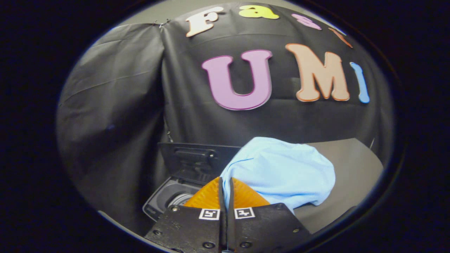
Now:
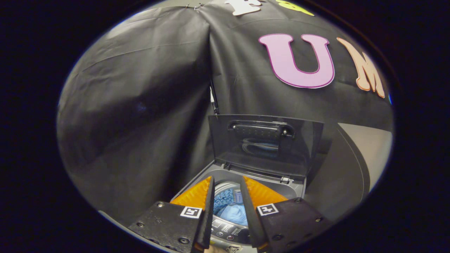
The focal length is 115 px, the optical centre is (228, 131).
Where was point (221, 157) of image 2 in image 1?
[176, 174]
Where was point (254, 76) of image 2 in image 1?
[197, 102]
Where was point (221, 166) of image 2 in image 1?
[176, 181]
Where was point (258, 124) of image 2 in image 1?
[192, 150]
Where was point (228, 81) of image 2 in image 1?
[176, 108]
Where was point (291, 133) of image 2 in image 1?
[217, 156]
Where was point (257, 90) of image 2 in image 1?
[200, 115]
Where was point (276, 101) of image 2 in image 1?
[217, 124]
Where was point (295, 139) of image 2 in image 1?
[220, 161]
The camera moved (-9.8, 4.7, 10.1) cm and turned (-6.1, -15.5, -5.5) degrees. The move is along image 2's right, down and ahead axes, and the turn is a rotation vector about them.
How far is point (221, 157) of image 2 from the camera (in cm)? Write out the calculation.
In image 1: (176, 174)
Lens distortion: too large to triangulate
Depth by eye ≈ 38.4 cm
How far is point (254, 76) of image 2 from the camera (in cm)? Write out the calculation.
In image 1: (197, 102)
Lens distortion: too large to triangulate
Depth by eye ≈ 42.9 cm
